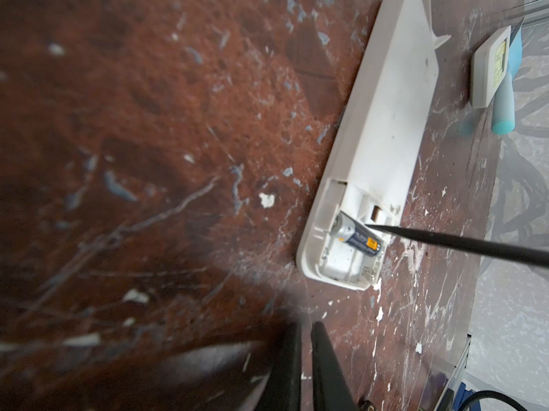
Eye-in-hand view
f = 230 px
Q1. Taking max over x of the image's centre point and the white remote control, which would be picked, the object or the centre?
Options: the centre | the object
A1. the object

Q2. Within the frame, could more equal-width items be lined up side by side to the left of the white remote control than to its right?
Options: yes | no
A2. yes

